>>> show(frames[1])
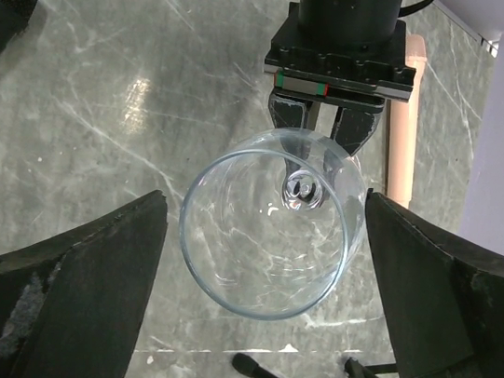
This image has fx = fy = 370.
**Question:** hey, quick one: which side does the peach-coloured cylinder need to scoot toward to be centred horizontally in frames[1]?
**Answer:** left

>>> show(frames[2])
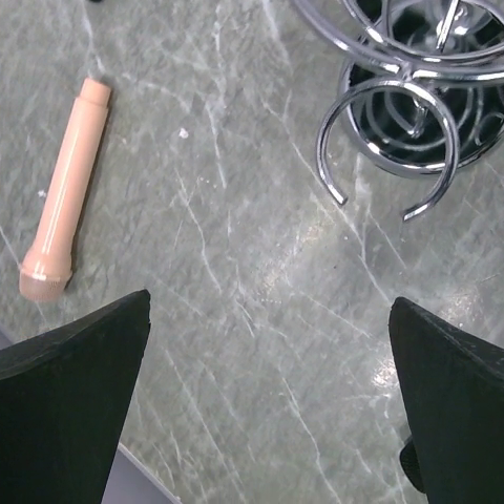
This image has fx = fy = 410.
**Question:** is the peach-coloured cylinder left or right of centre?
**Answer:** left

